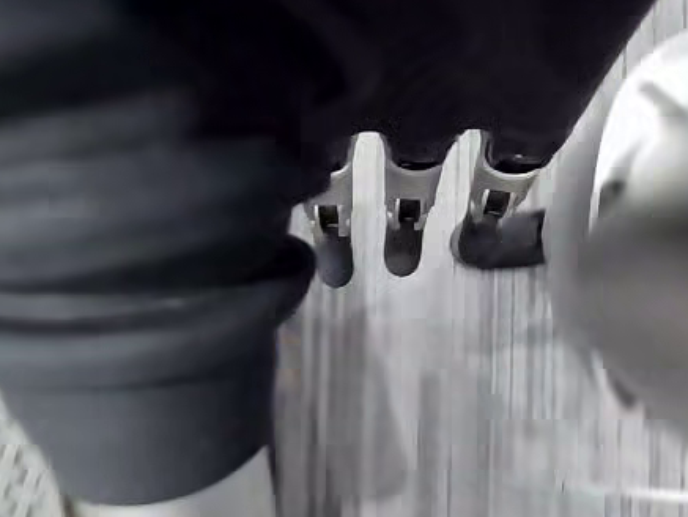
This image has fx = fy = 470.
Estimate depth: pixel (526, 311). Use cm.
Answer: 54.3 centimeters.
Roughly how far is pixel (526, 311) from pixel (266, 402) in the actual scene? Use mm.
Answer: 521 millimeters.
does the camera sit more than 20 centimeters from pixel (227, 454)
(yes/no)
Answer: No.
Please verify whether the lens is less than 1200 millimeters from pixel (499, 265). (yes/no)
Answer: Yes.
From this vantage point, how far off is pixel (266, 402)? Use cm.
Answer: 7.6 centimeters.
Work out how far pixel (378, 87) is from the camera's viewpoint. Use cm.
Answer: 6.0 centimeters.
